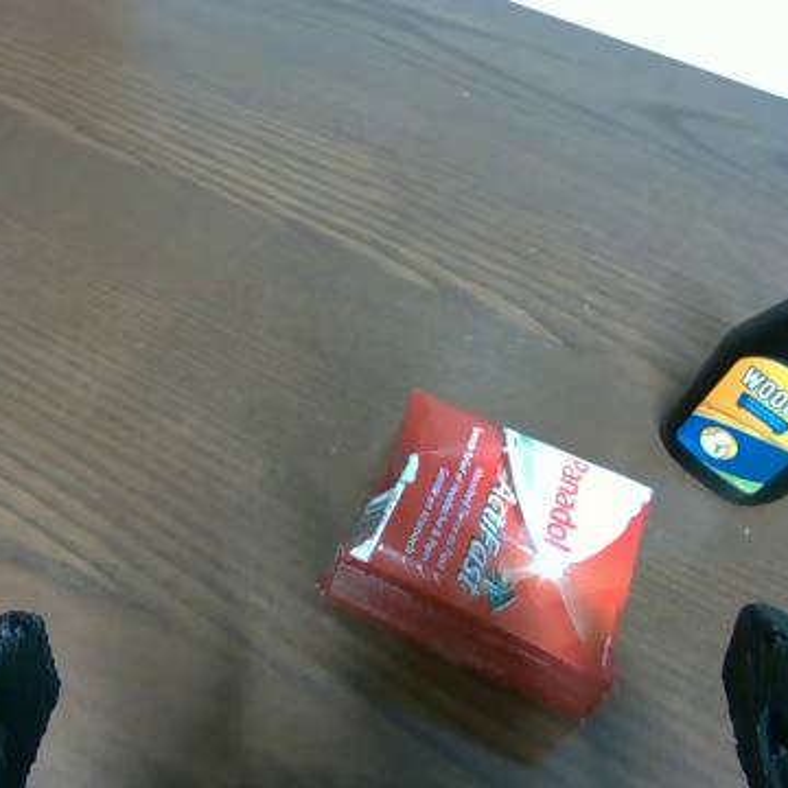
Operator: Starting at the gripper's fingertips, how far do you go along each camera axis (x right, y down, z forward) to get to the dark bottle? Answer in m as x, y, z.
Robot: [0.135, -0.031, 0.139]
